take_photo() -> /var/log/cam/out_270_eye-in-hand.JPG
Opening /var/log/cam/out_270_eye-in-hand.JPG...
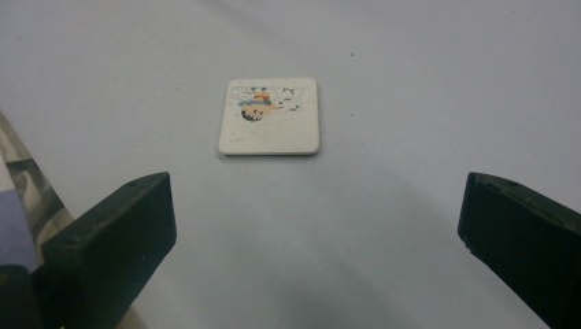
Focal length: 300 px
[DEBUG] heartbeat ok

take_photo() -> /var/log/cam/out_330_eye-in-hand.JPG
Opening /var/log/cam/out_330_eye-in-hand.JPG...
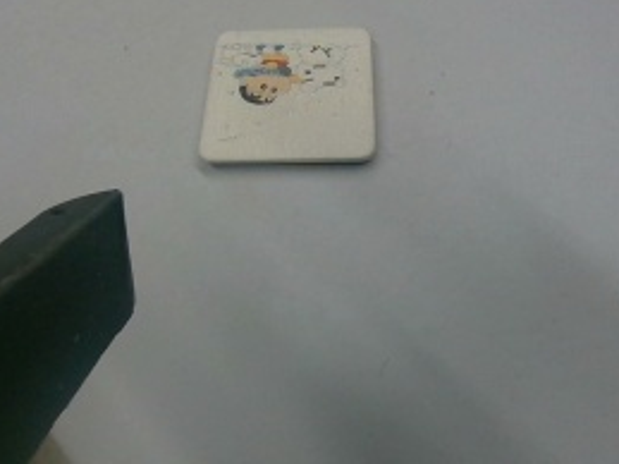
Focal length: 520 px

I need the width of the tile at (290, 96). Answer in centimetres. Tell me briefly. Somewhere near 5.8 centimetres.
